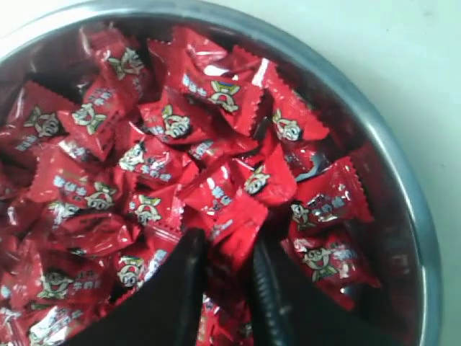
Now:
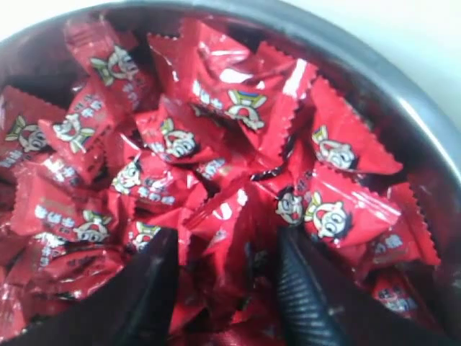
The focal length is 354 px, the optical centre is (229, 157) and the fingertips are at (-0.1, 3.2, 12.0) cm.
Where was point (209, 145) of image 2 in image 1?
[200, 126]
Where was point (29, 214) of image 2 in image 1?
[48, 183]
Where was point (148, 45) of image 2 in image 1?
[147, 47]
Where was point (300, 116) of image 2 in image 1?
[265, 101]
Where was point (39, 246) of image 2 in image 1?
[52, 216]
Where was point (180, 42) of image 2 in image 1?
[172, 46]
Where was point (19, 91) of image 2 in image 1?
[37, 85]
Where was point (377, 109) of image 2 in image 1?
[320, 96]
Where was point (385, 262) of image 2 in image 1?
[331, 220]
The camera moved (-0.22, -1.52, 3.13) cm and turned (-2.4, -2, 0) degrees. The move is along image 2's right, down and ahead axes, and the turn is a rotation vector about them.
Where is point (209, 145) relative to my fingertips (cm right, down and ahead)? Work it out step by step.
Match in image 1: (200, 126)
Lens distortion: small
Without the rotation = (200, 126) rotated by (2.4, 2, 0) degrees = (212, 111)
Shift in y = 111 - 145 = -34 px
Pixels from centre = 111 - 157 = -46 px
Depth = (focal length * move down - pixels from centre * move ahead) / shift = (354 * (-1.52) - (-46) * 3.13) / (-34) = (-538.08 - (-143.98)) / (-34) = -394.1 / (-34) = 11.6 cm
Right of the camera = (x - centre x) * depth / focal length = (209 - 229) * 11.6 / 354 = -0.7 cm
Down from the camera = (y - centre y) * depth / focal length = (145 - 157) * 11.6 / 354 = -0.4 cm
From the fingertips = (right, down, depth) - fingertips = (-0.7, -0.4, 11.6) - (-0.1, 3.2, 12.0) = (-0.6, -3.6, -0.4) cm
Between the fingers? no
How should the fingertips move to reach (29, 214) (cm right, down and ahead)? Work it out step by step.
Match in image 1: (48, 183)
Lens distortion: small
Without the rotation = (48, 183) rotated by (2.4, 2, 0) degrees = (64, 168)
Shift in y = 168 - 214 = -46 px
Pixels from centre = 168 - 157 = 11 px
Depth = (focal length * move down - pixels from centre * move ahead) / shift = (354 * (-1.52) - 11 * 3.13) / (-46) = (-538.08 - 34.43) / (-46) = -572.51 / (-46) = 12.4 cm
Right of the camera = (x - centre x) * depth / focal length = (29 - 229) * 12.4 / 354 = -7.0 cm
Down from the camera = (y - centre y) * depth / focal length = (214 - 157) * 12.4 / 354 = 2.0 cm
From the fingertips = (right, down, depth) - fingertips = (-7.0, 2.0, 12.4) - (-0.1, 3.2, 12.0) = (-6.9, -1.2, 0.4) cm
Between the fingers? no
